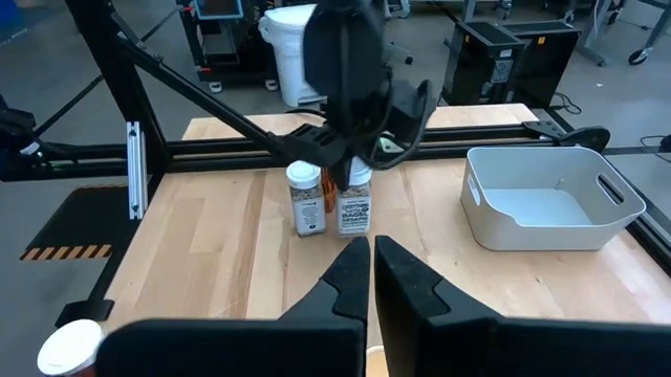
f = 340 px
So how far away from us is the spot at pixel (650, 212) in this picture?
[A] 28.9 centimetres
[B] 16.8 centimetres
[C] 49.5 centimetres
[D] 9.8 centimetres
=> C
Of the two, the spot at pixel (596, 97) and the spot at pixel (317, 186), which one is farther back?
[A] the spot at pixel (596, 97)
[B] the spot at pixel (317, 186)
=> A
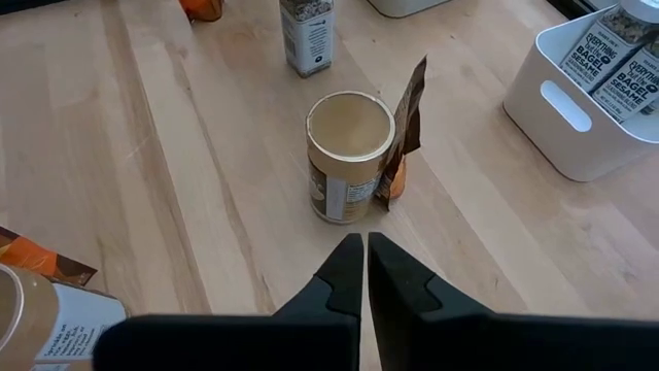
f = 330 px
So how far away from us is the spot at pixel (171, 96) in this picture?
[A] 17.6 centimetres
[B] 36.3 centimetres
=> B
Of the two, the spot at pixel (40, 67) and the spot at pixel (479, 189), which one is farther back?
[A] the spot at pixel (40, 67)
[B] the spot at pixel (479, 189)
=> A
